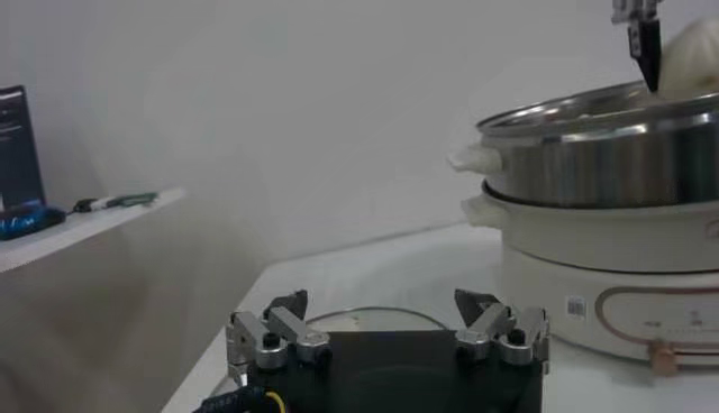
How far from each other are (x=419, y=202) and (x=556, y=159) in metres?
0.470

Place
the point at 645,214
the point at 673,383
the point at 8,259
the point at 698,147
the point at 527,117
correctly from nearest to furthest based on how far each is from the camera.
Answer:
the point at 698,147, the point at 645,214, the point at 673,383, the point at 8,259, the point at 527,117

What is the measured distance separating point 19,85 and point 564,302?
0.927m

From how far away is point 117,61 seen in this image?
2.347 ft

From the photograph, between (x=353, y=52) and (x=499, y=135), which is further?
(x=353, y=52)

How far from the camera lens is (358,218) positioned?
0.779m

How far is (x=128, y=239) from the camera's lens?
2.647ft

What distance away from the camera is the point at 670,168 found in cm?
25.2

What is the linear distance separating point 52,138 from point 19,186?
147 millimetres

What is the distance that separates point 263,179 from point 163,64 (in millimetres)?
291

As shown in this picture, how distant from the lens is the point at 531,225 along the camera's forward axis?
1.120 feet

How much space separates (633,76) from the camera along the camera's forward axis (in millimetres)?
688

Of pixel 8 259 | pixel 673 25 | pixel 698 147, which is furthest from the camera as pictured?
pixel 673 25

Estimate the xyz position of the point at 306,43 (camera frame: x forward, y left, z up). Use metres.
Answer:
(0.697, 0.108, 0.316)

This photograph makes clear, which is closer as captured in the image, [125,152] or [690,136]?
[690,136]

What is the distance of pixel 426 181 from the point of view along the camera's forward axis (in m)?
0.755

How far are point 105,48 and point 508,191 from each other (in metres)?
0.791

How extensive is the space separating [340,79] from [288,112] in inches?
4.84

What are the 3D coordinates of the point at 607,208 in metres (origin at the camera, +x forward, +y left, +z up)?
(0.281, -0.188, 0.001)

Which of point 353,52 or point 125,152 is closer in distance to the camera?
point 353,52

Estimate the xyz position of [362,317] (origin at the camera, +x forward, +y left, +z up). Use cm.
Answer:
(50.5, 0.1, -14.6)

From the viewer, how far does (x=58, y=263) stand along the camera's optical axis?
82.6 centimetres

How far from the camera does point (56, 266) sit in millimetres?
828
